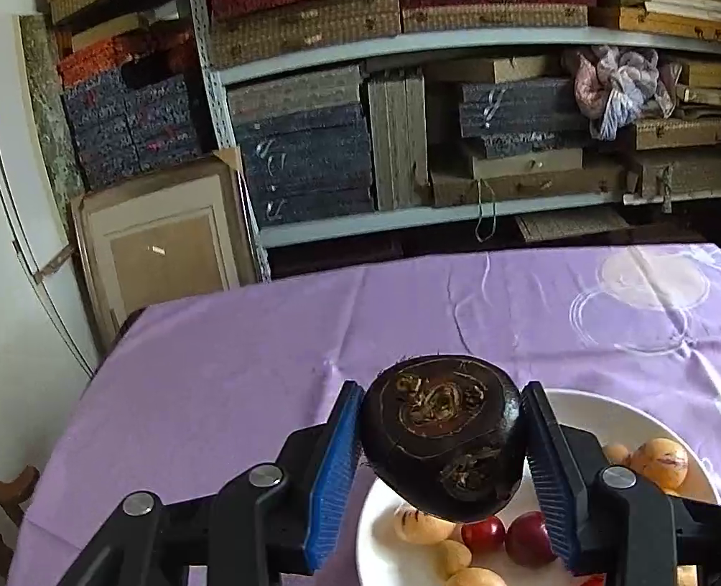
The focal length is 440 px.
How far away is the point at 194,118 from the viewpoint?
126.2 centimetres

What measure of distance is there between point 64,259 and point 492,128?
58.39 inches

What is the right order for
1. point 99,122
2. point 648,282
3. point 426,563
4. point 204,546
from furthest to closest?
point 99,122
point 648,282
point 426,563
point 204,546

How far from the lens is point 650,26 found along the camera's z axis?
88.9 centimetres

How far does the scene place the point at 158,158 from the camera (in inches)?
52.44

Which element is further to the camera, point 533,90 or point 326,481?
point 533,90

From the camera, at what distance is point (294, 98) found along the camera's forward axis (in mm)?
1195

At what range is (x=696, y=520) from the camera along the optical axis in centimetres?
5.6

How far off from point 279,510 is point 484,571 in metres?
0.23

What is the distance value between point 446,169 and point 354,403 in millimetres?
1329

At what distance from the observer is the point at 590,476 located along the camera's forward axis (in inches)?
2.87

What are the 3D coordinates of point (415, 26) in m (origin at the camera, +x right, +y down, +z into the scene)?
(0.120, -0.718, 1.032)

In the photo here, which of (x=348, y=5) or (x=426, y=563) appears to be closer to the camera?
(x=426, y=563)

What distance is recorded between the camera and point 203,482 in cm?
38.3

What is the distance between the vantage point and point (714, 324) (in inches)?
15.57

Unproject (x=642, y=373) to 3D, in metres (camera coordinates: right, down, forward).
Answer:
(0.279, 0.084, 0.373)

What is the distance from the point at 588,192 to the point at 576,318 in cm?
96.8
